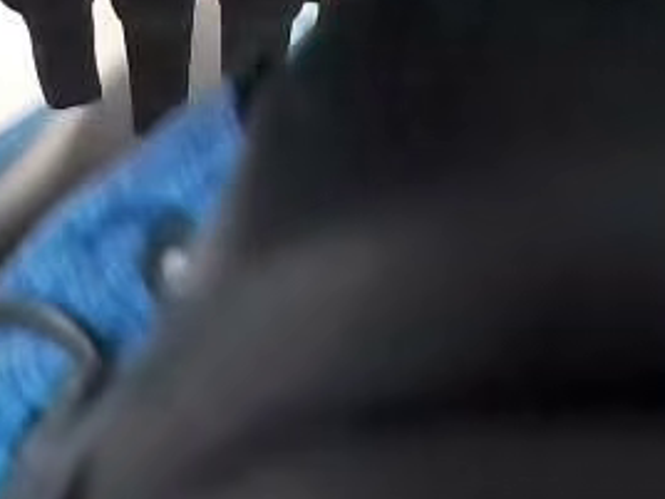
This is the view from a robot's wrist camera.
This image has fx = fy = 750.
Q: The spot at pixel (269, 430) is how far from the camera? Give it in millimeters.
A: Around 56 millimeters.
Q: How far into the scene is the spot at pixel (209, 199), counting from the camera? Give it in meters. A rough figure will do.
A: Roughly 0.08 meters.
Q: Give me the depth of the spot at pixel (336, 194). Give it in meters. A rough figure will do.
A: That's 0.06 meters.
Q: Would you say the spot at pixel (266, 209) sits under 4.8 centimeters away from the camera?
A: Nope
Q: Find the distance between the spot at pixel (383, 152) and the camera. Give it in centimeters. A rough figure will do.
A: 6 centimeters from the camera.
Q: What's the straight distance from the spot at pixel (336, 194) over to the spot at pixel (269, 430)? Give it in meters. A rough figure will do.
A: Roughly 0.02 meters.
